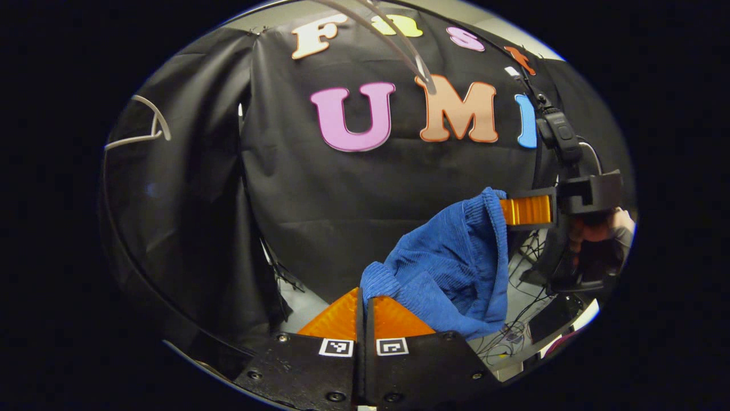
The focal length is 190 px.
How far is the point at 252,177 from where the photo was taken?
577 mm

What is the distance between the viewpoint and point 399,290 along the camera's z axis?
0.408 feet

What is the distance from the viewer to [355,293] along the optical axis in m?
0.127

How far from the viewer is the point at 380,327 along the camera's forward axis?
0.266ft

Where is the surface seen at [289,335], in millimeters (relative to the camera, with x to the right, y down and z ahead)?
(-36, 70, 62)

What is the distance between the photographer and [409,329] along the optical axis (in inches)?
3.05

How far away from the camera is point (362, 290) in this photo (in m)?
0.128

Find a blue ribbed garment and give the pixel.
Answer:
[450,268]

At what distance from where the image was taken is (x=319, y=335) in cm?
7.0

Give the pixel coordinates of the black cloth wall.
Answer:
(353, 200)

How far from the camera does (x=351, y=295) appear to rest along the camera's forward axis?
123 millimetres
